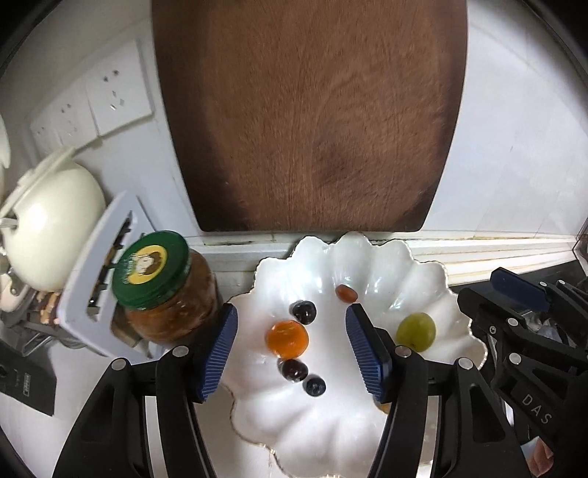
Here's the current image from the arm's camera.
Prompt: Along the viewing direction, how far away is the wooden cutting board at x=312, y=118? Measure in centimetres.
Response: Approx. 16.2cm

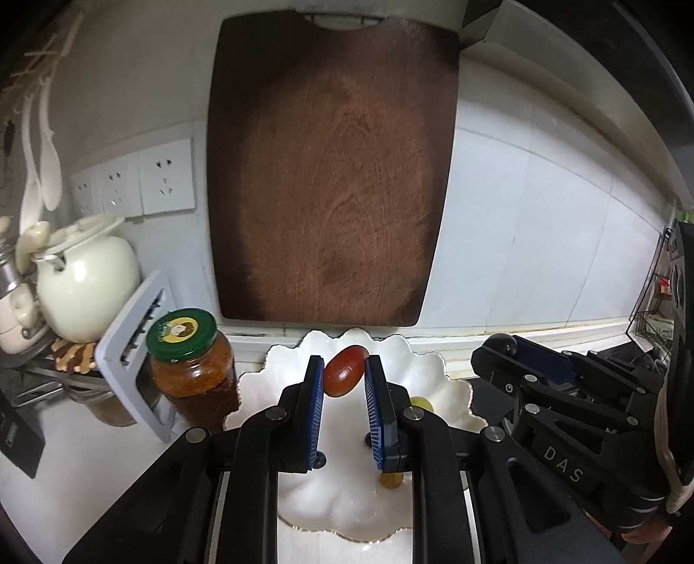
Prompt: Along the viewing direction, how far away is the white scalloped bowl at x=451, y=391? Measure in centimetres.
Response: Approx. 31.1cm

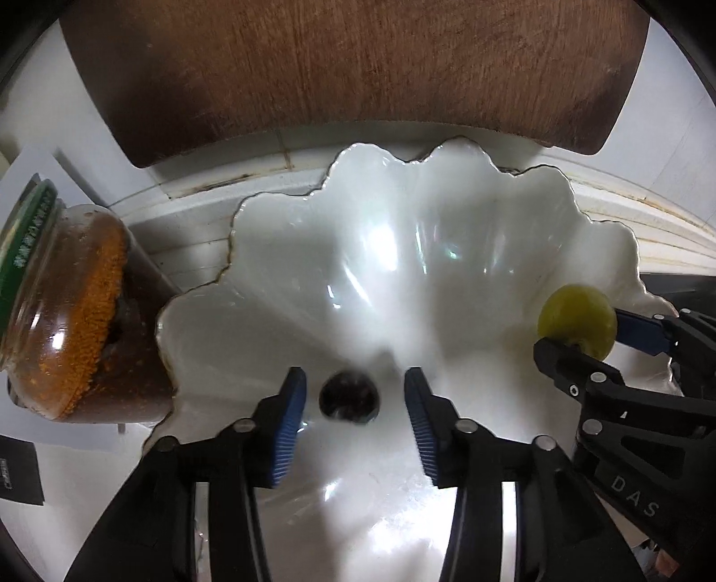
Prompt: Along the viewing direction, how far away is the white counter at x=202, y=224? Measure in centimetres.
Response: Approx. 17.9cm

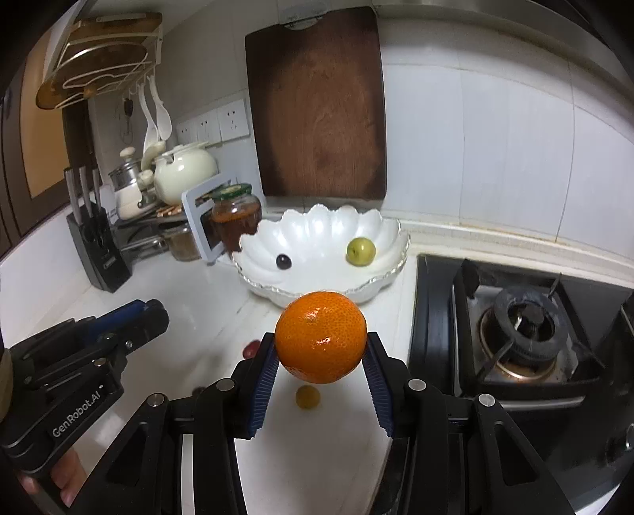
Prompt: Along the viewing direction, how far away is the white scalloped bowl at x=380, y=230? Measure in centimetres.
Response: Approx. 44.3cm

